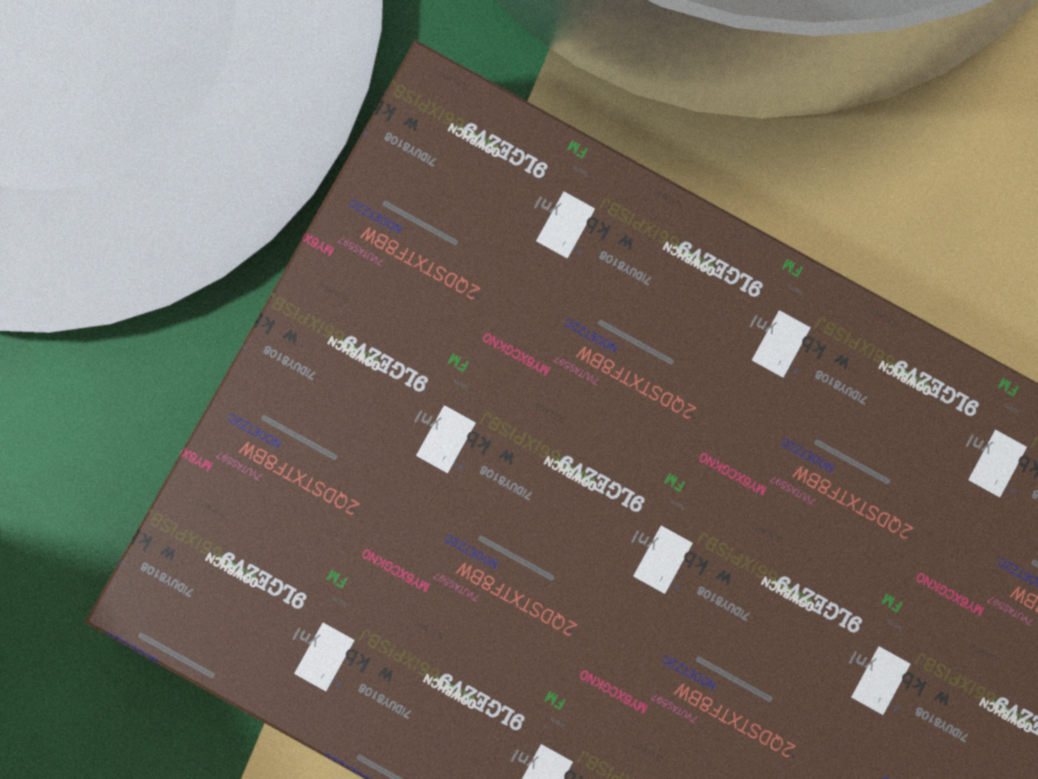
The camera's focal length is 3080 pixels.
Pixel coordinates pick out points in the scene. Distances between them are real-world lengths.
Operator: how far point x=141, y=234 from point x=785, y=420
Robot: Approx. 17.4 cm
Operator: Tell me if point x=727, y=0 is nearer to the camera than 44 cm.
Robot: No
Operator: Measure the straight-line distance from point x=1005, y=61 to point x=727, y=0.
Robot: Approx. 7.5 cm
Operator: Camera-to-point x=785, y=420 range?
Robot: Approx. 73.3 cm
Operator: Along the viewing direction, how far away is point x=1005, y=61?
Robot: Approx. 80.5 cm
